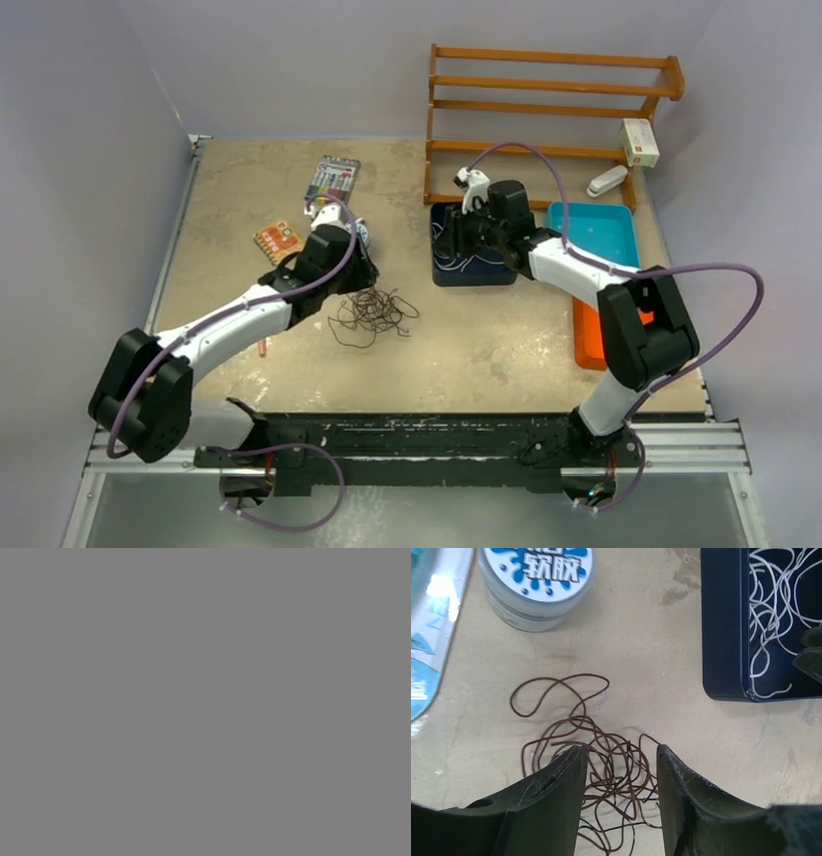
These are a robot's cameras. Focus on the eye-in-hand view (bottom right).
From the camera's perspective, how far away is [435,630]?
0.199 meters

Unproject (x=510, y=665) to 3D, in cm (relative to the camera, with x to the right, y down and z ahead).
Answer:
(-8.1, -2.8, 21.8)

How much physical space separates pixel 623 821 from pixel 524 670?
161 mm

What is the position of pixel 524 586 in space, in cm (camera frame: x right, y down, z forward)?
(-5.0, -6.3, 15.4)

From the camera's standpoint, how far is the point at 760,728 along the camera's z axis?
12.46 inches

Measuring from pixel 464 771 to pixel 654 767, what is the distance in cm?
15.9

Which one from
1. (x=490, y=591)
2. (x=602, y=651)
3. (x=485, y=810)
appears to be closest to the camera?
(x=485, y=810)

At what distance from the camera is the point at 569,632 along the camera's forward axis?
0.767 feet

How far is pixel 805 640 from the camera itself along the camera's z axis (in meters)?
0.197

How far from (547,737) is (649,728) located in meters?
0.095

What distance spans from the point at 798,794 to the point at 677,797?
362 mm

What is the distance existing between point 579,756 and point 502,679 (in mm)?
125

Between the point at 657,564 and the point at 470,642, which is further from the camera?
the point at 657,564

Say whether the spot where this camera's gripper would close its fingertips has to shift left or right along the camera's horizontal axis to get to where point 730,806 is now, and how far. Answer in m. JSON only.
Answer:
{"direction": "right", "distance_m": 0.026}

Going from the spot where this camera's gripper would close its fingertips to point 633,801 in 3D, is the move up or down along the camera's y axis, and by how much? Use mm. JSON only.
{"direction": "down", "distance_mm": 68}

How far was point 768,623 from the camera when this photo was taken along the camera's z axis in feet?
1.000

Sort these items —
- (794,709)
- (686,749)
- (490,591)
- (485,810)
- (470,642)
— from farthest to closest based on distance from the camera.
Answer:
(794,709), (686,749), (470,642), (490,591), (485,810)

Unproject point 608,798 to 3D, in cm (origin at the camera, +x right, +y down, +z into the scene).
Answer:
(-0.8, 8.8, 25.1)

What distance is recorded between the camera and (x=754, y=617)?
0.285 meters

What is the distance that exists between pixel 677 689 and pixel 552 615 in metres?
0.147

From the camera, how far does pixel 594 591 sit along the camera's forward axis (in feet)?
0.786

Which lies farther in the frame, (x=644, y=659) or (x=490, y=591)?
(x=644, y=659)

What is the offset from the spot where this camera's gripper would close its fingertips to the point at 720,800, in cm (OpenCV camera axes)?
(2.6, 0.1, -7.4)

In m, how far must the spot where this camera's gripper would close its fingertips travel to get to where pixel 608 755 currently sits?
0.104

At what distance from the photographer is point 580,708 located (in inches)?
9.43

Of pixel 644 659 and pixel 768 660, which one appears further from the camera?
pixel 768 660

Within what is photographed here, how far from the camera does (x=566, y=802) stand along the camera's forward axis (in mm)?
100
